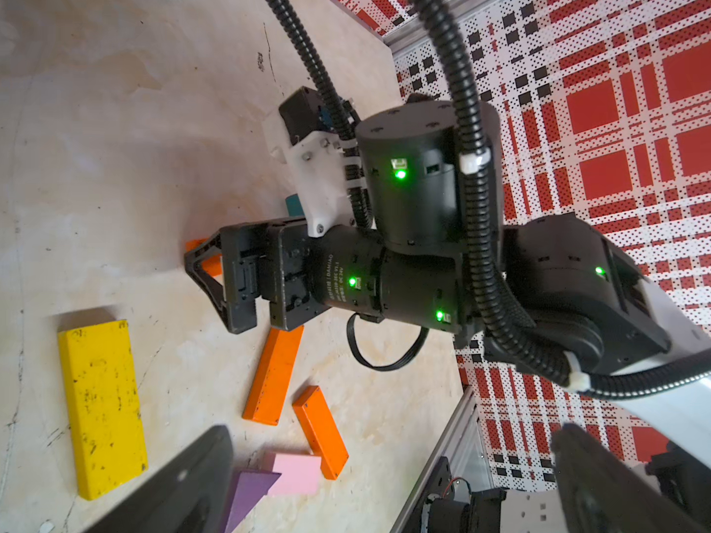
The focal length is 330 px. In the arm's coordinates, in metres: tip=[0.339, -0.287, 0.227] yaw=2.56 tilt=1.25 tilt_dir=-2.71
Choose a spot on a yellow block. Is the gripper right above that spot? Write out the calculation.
Yellow block: at (107, 431)
Where the gripper would land: (101, 439)
Gap right in the image ≈ 0.002 m
Gap up in the image ≈ 0.004 m
Image right, in the arm's axes = (cos(yaw), sin(yaw)) = (cos(2.56), sin(2.56)) = (-0.836, 0.549)
Image up, in the arm's axes = (-sin(yaw), cos(yaw)) = (-0.549, -0.836)
Move = gap right × image right + gap up × image up = 0.002 × (-0.836, 0.549) + 0.004 × (-0.549, -0.836) = (-0.004, -0.002) m
Goal = tip + move = (0.339, -0.287) + (-0.004, -0.002) = (0.335, -0.289) m
Length of the move = √((-0.004)² + (-0.002)²) = 0.004 m
Lined up (within 0.02 m)? 0.004 < 0.02, so yes
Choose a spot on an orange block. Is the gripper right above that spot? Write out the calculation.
Orange block: at (313, 413)
Where the gripper would land: (101, 439)
Gap right in the image ≈ 0.171 m
Gap up in the image ≈ 0.020 m
Image right, in the arm's axes = (cos(yaw), sin(yaw)) = (cos(2.56), sin(2.56)) = (-0.836, 0.549)
Image up, in the arm's axes = (-sin(yaw), cos(yaw)) = (-0.549, -0.836)
Move = gap right × image right + gap up × image up = 0.171 × (-0.836, 0.549) + 0.020 × (-0.549, -0.836) = (-0.154, 0.077) m
Goal = tip + move = (0.339, -0.287) + (-0.154, 0.077) = (0.185, -0.210) m
Length of the move = √((-0.154)² + 0.077²) = 0.172 m
Lined up (within 0.02 m)? 0.172 ≥ 0.02, so no
